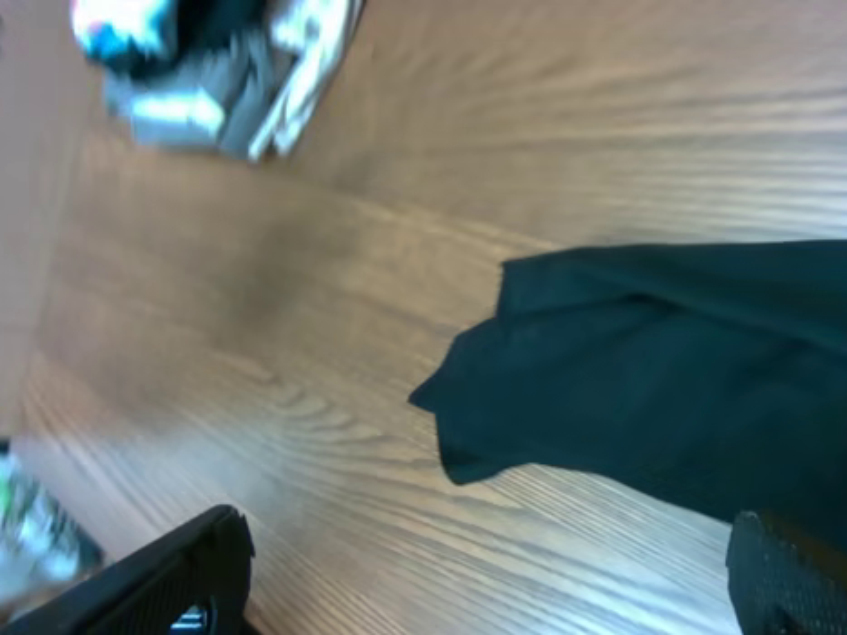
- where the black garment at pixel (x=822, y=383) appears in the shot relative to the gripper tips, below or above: above
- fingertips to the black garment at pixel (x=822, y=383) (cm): 24.7
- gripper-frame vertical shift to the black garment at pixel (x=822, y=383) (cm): down: 7.2
